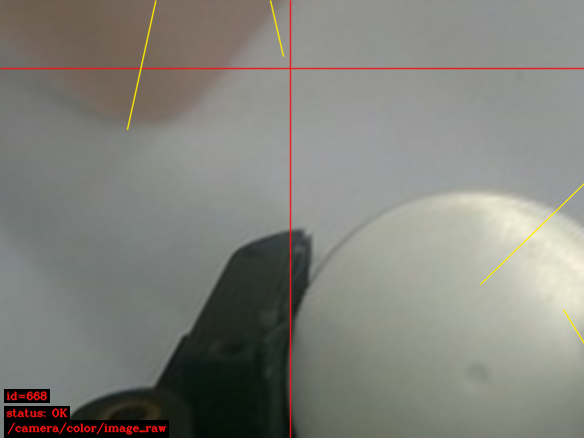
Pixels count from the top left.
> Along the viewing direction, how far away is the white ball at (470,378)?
7.9 cm
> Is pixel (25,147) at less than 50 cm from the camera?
Yes
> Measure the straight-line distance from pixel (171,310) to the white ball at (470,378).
14.1 cm
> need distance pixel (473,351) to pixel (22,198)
16.5 cm
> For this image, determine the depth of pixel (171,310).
21.0 cm
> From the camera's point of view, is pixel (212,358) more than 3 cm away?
Yes
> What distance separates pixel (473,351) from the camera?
7.9 cm
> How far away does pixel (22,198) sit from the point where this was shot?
21.4 cm
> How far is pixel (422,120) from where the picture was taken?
21.2 cm
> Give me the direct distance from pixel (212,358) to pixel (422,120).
15.1 cm
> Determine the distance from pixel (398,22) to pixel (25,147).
11.1 cm
